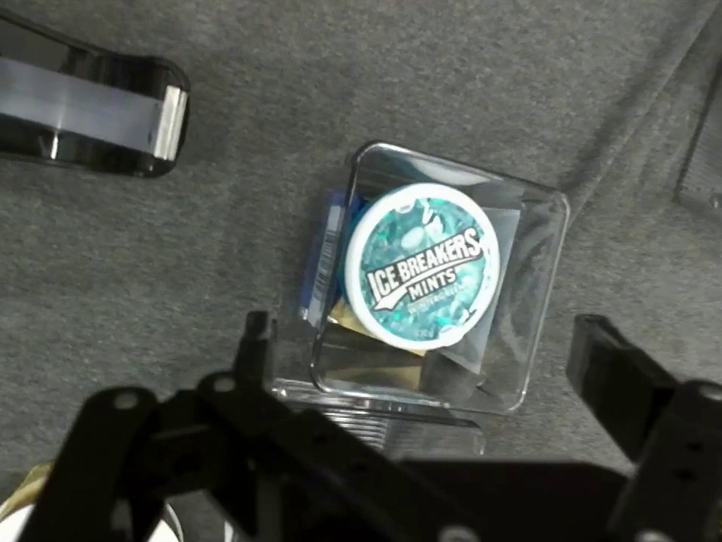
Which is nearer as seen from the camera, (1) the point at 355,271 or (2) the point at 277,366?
(1) the point at 355,271

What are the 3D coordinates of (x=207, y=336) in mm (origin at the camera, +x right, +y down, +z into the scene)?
(-78, 33, 277)

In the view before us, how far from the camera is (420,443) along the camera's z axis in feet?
1.01

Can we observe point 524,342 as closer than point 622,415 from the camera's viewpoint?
No

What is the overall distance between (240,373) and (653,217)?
0.31m

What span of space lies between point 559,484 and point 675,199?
0.31m

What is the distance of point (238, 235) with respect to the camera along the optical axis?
0.28 metres

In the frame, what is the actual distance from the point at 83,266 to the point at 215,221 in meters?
0.07

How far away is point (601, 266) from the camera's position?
1.109 ft

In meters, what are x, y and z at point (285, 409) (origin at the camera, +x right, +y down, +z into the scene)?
(-0.015, 0.026, 0.105)

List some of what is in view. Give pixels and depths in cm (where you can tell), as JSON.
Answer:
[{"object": "square clear container", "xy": [532, 300]}, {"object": "round teal-and-white mint tin", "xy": [423, 266], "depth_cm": 23.7}, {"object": "table", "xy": [70, 249], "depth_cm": 25.1}]

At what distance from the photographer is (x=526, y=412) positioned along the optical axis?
13.42 inches

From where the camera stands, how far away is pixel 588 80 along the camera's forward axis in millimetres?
319

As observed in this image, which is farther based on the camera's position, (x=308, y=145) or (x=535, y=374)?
(x=535, y=374)

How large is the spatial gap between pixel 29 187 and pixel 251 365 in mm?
181

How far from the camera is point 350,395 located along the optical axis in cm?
27.2

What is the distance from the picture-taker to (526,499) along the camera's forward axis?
0.09 metres

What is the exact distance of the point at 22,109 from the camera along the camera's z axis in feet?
0.62
